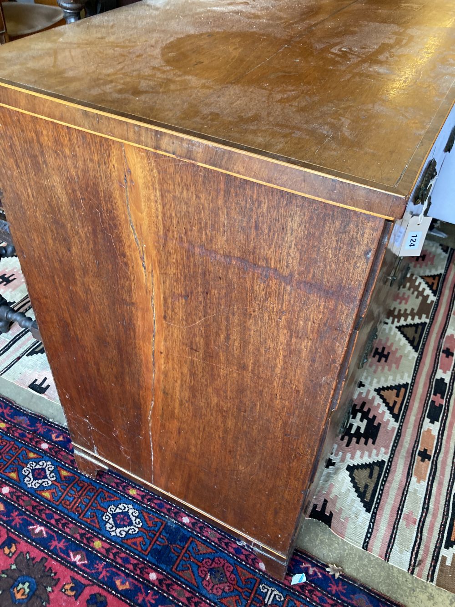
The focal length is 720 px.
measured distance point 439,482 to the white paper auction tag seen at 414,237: 0.50 m
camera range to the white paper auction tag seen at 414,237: 0.87 m
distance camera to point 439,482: 1.17 m
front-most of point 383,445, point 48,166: point 48,166
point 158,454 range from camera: 1.01 m
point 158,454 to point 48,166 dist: 0.43 m
